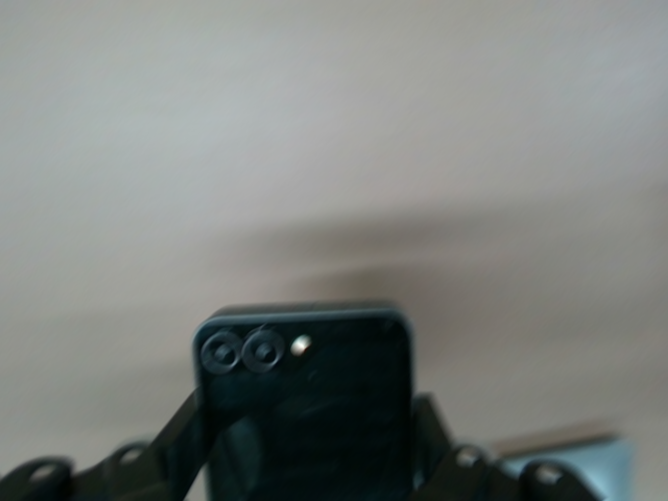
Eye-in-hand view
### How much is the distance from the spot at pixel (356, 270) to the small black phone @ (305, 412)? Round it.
17 centimeters

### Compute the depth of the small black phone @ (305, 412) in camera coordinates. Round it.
14 centimeters

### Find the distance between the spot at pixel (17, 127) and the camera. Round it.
27 centimeters

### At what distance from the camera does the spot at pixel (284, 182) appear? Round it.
29 centimeters

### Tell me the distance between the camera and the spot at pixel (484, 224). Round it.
30 centimeters

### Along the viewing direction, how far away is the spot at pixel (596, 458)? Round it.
35 centimeters

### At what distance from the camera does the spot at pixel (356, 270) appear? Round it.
30 centimeters

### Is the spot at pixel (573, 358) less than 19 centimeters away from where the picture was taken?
No

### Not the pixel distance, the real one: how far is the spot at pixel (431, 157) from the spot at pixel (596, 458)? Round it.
30 centimeters

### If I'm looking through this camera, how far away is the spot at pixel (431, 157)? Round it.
29 centimeters

